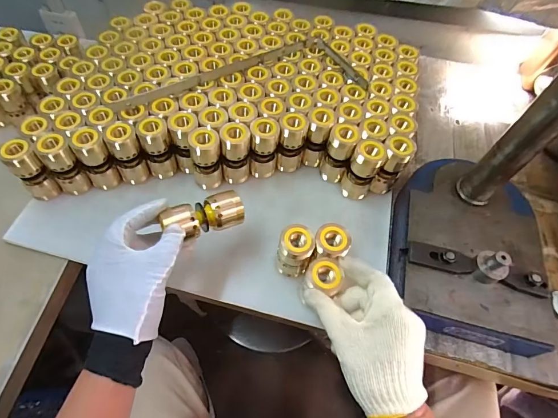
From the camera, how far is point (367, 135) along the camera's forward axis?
487 millimetres

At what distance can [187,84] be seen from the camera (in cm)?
50.2

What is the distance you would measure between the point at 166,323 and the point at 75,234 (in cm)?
64.9

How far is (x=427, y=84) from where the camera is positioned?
69.0 cm

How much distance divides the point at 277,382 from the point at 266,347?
0.104 metres

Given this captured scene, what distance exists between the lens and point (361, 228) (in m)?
0.506

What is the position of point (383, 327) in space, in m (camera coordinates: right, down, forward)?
(0.097, 0.111, 0.333)

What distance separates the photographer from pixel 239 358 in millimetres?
1054

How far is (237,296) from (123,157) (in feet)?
0.791

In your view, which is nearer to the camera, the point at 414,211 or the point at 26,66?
the point at 414,211

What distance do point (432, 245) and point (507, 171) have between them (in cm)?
12.5

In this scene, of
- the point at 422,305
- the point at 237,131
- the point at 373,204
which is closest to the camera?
the point at 422,305

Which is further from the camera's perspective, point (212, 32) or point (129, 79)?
point (212, 32)

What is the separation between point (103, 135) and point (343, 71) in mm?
364

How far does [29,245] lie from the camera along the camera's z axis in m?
0.445

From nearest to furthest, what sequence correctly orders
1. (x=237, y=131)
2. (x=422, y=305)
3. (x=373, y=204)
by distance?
(x=422, y=305) → (x=237, y=131) → (x=373, y=204)

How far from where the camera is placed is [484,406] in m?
0.536

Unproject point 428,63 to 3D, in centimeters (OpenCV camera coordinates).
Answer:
(30.3, -29.8, 72.9)

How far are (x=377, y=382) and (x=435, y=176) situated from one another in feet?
1.003

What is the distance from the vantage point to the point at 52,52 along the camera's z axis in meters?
0.563

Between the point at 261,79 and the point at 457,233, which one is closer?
the point at 457,233

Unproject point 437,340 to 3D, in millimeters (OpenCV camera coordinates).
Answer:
(193, 161, 437)

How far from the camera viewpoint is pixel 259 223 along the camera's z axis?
0.475 metres
